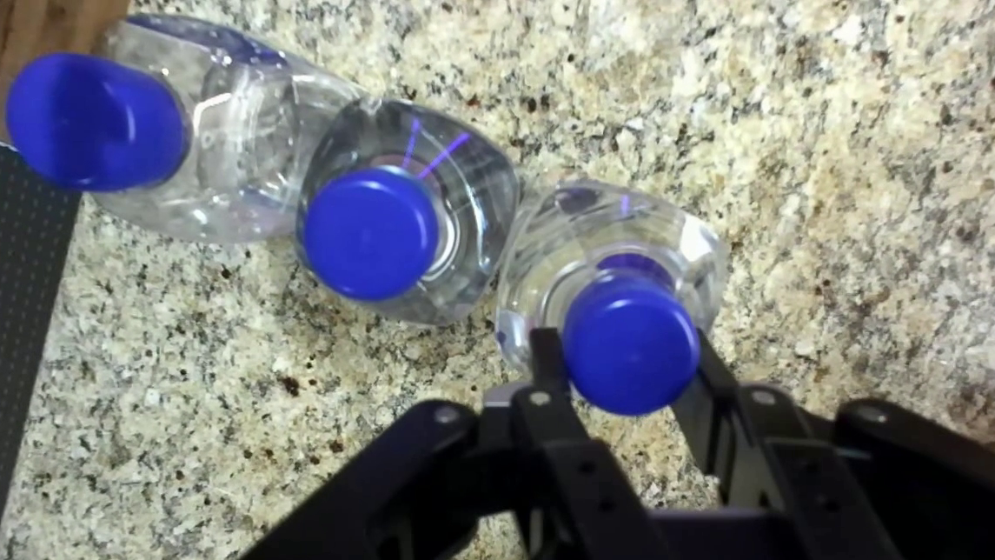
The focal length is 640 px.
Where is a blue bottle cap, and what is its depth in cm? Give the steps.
Pixel: (630, 336)
Endpoints: (611, 278), (649, 411)
Size in pixels = √((649 - 611)² + (411 - 278)²) = 138 px
Actual size ≈ 3.1 cm
Distance = focal length · actual size / size in pixels = 640 · 3.1 / 138 = 14.4 cm
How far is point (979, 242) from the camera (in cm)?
32.0
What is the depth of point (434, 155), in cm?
17.6
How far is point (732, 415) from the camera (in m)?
0.126
